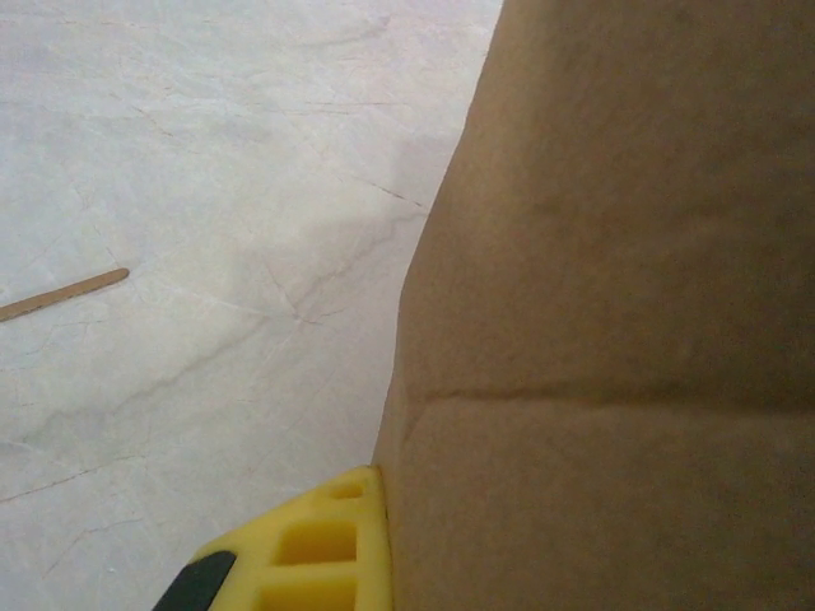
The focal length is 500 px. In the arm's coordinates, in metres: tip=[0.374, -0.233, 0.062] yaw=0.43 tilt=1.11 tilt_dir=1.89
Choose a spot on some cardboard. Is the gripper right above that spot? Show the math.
Cardboard: at (595, 444)
Going straight down, the gripper lands at: (404, 496)
Offset right in the image ≈ 0.008 m
Offset up in the image ≈ -0.009 m (measured parallel to the ground, though from here the point appears above the landing spot)
Image right, in the arm's axes = (cos(yaw), sin(yaw)) = (cos(0.43), sin(0.43)) = (0.909, 0.417)
Image up, in the arm's axes = (-sin(yaw), cos(yaw)) = (-0.417, 0.909)
Move = offset right · image right + offset up · image up = 0.008 · (0.909, 0.417) + (-0.009) · (-0.417, 0.909) = (0.011, -0.005) m
Target = tip + move = (0.374, -0.233) + (0.011, -0.005) = (0.385, -0.238) m
Distance to move = √(0.011² + (-0.005)²) = 0.012 m
Lined up (within 0.02 m)? 0.012 < 0.02, so yes
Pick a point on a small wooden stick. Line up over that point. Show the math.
Small wooden stick: at (32, 304)
Going straight down, the gripper lands at: (404, 496)
Offset right in the image ≈ -0.102 m
Offset up in the image ≈ 0.061 m
Image right, in the arm's axes = (cos(yaw), sin(yaw)) = (cos(0.43), sin(0.43)) = (0.909, 0.417)
Image up, in the arm's axes = (-sin(yaw), cos(yaw)) = (-0.417, 0.909)
Move = offset right · image right + offset up · image up = -0.102 · (0.909, 0.417) + 0.061 · (-0.417, 0.909) = (-0.118, 0.013) m
Target = tip + move = (0.374, -0.233) + (-0.118, 0.013) = (0.256, -0.220) m
Distance to move = √((-0.118)² + 0.013²) = 0.119 m
Already lined up (within 0.02 m)? 0.119 ≥ 0.02, so no
